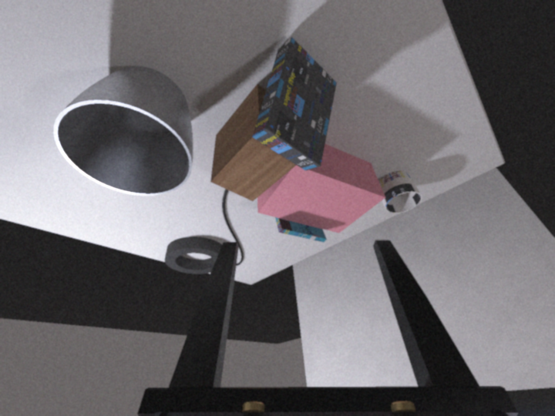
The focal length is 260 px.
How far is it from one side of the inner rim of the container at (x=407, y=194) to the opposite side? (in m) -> 0.047
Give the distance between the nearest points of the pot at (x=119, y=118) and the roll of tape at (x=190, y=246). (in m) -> 0.218
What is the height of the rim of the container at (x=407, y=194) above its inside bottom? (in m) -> 0.039
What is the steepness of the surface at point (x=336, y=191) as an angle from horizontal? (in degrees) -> 0
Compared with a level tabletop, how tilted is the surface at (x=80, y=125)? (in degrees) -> 82
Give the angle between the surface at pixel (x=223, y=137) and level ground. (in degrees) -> 90
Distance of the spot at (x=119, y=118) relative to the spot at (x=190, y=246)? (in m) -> 0.252
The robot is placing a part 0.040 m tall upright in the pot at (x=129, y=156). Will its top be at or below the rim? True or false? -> true
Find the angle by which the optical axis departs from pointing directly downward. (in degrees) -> 53
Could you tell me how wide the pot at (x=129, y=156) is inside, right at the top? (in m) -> 0.096
